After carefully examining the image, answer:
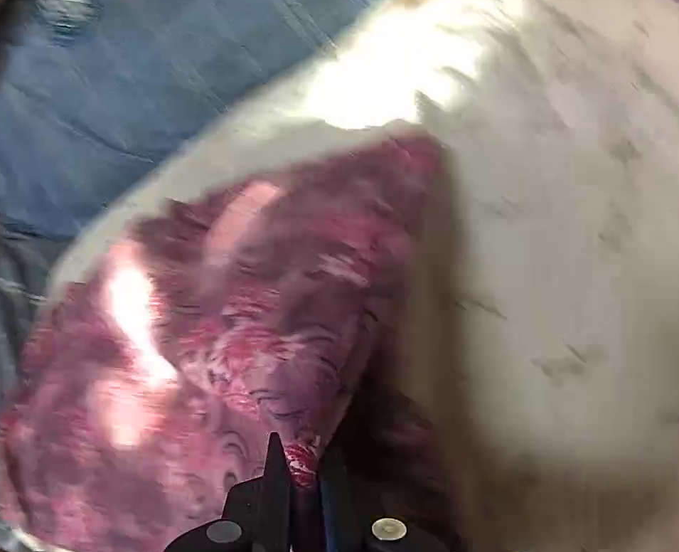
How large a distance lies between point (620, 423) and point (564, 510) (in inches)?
1.48

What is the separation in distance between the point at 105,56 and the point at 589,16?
22.54 inches

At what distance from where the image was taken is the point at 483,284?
18.9cm

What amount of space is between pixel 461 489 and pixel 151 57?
0.579m

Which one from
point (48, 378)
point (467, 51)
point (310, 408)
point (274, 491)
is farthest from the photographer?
point (48, 378)

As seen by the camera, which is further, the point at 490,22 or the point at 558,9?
the point at 490,22

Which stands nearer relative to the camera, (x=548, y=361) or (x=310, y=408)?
(x=310, y=408)

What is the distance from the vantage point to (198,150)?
1.616 feet

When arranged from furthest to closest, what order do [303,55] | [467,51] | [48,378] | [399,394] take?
[303,55]
[48,378]
[467,51]
[399,394]

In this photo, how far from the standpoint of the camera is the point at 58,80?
522 millimetres

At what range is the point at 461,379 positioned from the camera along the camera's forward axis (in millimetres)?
175

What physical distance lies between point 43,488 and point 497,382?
36.4 centimetres

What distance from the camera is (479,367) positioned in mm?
173

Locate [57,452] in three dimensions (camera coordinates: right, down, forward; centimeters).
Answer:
(-23.1, 14.0, 28.4)

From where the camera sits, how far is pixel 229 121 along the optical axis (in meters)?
0.482

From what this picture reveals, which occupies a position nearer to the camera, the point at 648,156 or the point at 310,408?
the point at 310,408

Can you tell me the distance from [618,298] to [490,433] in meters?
0.075

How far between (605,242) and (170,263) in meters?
0.258

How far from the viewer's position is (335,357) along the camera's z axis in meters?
0.142

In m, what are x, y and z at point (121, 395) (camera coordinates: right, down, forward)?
(-0.148, 0.079, 0.263)

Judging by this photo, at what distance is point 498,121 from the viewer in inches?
9.00

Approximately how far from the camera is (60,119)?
1.843 feet

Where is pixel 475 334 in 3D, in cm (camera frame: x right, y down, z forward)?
(5.9, 2.4, 18.1)
